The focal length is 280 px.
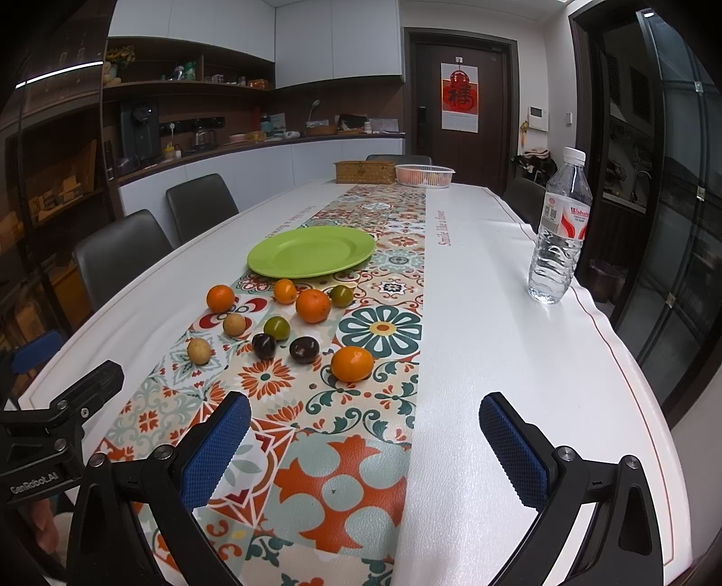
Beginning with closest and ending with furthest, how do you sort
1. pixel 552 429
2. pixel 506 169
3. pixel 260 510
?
pixel 260 510 → pixel 552 429 → pixel 506 169

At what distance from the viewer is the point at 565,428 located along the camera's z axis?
0.180 metres

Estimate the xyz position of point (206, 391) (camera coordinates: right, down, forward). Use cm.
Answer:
(-15.1, 7.7, 22.8)

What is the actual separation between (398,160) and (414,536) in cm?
148.4

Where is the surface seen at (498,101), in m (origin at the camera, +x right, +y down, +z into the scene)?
(1.151, -1.814, 1.692)

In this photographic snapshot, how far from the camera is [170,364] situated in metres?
0.255

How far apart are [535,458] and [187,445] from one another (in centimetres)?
10.6

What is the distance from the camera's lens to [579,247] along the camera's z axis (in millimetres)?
281

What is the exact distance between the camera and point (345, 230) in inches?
20.35

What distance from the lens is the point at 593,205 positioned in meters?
1.327

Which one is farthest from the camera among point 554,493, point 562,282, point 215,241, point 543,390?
point 215,241

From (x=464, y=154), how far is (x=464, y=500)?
8.398ft

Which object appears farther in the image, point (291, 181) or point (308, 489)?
point (291, 181)

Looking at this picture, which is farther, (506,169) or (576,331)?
(506,169)

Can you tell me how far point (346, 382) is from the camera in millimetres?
241

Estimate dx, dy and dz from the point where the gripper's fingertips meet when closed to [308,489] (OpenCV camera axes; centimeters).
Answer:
(-4.0, 8.6, 3.0)

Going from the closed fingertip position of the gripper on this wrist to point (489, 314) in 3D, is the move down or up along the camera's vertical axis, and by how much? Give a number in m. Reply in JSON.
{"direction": "up", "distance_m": 0.031}

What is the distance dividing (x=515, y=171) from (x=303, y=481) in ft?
8.247

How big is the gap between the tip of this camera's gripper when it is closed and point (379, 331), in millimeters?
170

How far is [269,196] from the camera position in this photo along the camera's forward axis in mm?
1710

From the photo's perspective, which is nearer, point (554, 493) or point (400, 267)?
point (554, 493)

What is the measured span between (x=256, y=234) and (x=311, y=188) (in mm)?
582

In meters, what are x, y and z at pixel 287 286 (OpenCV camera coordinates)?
(-0.097, -0.031, 0.337)

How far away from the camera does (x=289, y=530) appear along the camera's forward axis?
0.435 ft

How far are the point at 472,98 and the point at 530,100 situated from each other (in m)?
0.517

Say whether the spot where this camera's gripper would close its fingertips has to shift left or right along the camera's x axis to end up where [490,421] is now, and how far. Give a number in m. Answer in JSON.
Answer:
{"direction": "right", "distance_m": 0.048}

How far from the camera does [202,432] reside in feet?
0.242
